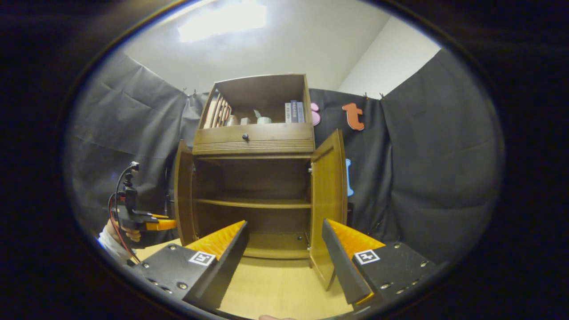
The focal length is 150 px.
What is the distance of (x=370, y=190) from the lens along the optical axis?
0.878 metres

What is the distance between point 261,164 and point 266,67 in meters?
2.039

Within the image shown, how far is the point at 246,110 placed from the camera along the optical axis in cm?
104.8

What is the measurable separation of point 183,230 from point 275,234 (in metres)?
0.586

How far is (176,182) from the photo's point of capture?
0.429 metres

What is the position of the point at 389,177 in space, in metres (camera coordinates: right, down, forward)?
(0.791, 0.119, 0.867)

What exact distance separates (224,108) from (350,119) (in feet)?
3.336

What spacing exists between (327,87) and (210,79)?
224.4 centimetres

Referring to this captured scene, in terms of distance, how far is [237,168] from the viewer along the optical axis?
86.6 centimetres

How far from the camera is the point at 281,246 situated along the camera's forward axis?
63.7 centimetres

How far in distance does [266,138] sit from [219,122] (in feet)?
1.668

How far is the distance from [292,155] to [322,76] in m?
2.374

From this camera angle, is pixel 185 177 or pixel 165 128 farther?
pixel 165 128

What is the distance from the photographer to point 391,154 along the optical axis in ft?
3.000

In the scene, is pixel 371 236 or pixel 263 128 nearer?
pixel 263 128

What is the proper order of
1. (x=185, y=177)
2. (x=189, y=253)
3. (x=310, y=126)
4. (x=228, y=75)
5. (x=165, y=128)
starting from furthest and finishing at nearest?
(x=228, y=75), (x=165, y=128), (x=310, y=126), (x=185, y=177), (x=189, y=253)

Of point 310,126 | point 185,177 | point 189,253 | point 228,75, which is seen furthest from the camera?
point 228,75

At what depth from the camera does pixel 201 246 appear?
0.082 meters

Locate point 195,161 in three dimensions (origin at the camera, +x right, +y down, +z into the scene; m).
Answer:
(-0.421, -0.012, 0.578)

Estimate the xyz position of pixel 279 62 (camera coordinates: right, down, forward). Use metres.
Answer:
(-0.082, -1.829, 1.736)

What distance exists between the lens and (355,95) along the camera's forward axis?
1117mm

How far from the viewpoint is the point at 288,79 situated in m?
0.785
